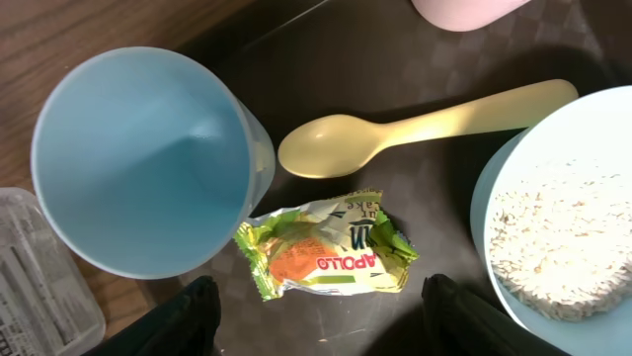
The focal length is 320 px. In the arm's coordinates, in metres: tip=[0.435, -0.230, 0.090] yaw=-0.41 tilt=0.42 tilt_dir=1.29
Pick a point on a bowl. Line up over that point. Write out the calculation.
Bowl: at (585, 132)
Spot straight below the gripper: (323, 246)
Gap right in the picture ≈ 0.123 m
Gap up in the picture ≈ 0.056 m
Picture right, in the arm's axes = (cos(yaw), sin(yaw)) = (cos(-0.41), sin(-0.41)) = (0.917, -0.399)
Picture up, in the arm's axes = (-sin(yaw), cos(yaw)) = (0.399, 0.917)
Move = gap right * picture right + gap up * picture up = 0.123 * (0.917, -0.399) + 0.056 * (0.399, 0.917) = (0.135, 0.002) m
New position = tip + move = (0.435, -0.230) + (0.135, 0.002) = (0.570, -0.228) m
Length of the move = sqrt(0.135^2 + 0.002^2) = 0.135 m
Already lined up (within 0.02 m)? 0.135 >= 0.02, so no
